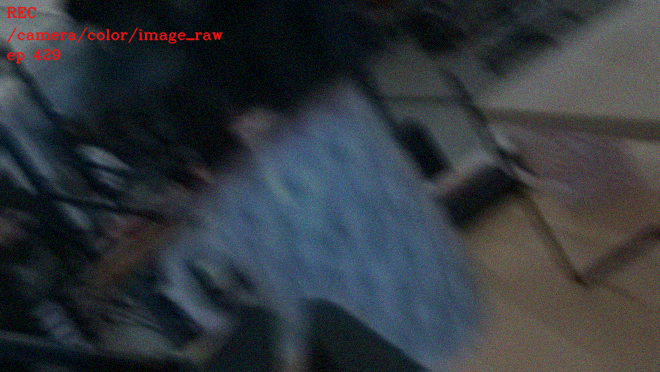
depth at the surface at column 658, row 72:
0.389 m
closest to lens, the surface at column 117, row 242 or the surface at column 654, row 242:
the surface at column 654, row 242
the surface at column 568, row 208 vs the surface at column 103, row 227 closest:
the surface at column 568, row 208
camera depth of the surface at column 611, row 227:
0.624 m
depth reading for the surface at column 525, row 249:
0.679 m
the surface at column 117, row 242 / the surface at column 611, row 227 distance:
1.858 m
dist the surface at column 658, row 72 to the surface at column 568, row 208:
0.323 m
